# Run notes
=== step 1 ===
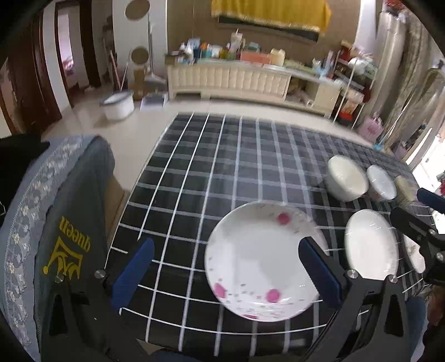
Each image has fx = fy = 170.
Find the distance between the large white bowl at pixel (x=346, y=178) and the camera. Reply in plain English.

The large white bowl at pixel (x=346, y=178) lies at roughly 34.7 cm from the camera.

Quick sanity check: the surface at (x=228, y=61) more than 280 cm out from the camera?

no

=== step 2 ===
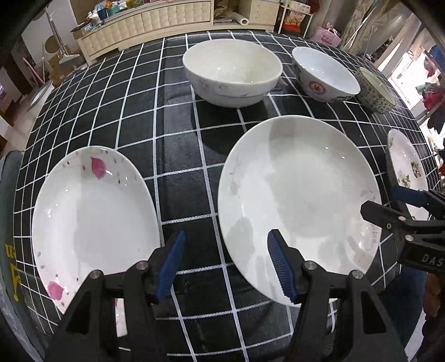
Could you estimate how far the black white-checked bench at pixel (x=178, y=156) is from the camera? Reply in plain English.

The black white-checked bench at pixel (x=178, y=156) sits 16.9 cm from the camera.

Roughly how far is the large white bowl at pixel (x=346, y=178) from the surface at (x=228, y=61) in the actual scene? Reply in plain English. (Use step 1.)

The segment joining the large white bowl at pixel (x=346, y=178) and the surface at (x=228, y=61) has a length of 137.4 cm.

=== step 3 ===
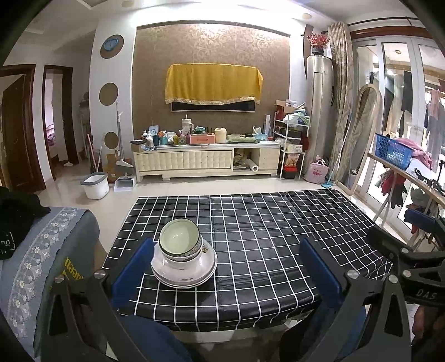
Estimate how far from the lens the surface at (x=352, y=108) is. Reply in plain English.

By my estimate, the surface at (x=352, y=108) is 161.4 cm from the camera.

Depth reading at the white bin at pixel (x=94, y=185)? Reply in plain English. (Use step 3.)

The white bin at pixel (x=94, y=185) is at a depth of 134.5 cm.

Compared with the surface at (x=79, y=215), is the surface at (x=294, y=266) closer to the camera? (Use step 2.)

yes

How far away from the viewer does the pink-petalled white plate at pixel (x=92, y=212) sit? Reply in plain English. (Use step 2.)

From where the picture was taken, the pink-petalled white plate at pixel (x=92, y=212) is about 13.4 cm away.

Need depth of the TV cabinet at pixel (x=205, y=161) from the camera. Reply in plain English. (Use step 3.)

Along the camera's viewing axis, the TV cabinet at pixel (x=205, y=161) is 189.0 cm out.

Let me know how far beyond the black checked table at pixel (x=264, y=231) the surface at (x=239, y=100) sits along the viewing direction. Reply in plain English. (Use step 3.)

With the black checked table at pixel (x=264, y=231) set to zero depth, the surface at (x=239, y=100) sits at 130.0 cm.

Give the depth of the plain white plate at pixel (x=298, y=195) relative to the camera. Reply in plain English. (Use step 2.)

The depth of the plain white plate at pixel (x=298, y=195) is 15.5 cm.

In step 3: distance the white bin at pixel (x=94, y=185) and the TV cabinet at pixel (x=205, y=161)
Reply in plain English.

A straight line from the white bin at pixel (x=94, y=185) to the TV cabinet at pixel (x=205, y=161) would be 125.2 cm long.

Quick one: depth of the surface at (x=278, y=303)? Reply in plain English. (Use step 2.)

Measured from the camera, the surface at (x=278, y=303) is 12.9 cm away.

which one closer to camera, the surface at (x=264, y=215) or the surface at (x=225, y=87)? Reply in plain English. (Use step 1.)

Between the surface at (x=225, y=87) and the surface at (x=264, y=215), the nearer to the camera turns out to be the surface at (x=264, y=215).

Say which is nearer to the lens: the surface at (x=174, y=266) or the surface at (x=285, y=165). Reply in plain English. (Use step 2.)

Of the surface at (x=285, y=165) and the surface at (x=174, y=266), the one nearer the lens is the surface at (x=174, y=266).

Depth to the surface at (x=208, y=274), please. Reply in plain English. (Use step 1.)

The surface at (x=208, y=274) has a depth from the camera of 19.9 cm.

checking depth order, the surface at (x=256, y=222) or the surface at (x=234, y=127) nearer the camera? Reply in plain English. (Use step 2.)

Between the surface at (x=256, y=222) and the surface at (x=234, y=127), the one more in the foreground is the surface at (x=256, y=222).

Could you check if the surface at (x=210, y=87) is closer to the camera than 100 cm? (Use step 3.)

no

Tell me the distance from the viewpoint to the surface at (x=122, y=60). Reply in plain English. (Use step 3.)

The distance between the lens and the surface at (x=122, y=60) is 141.1 cm.

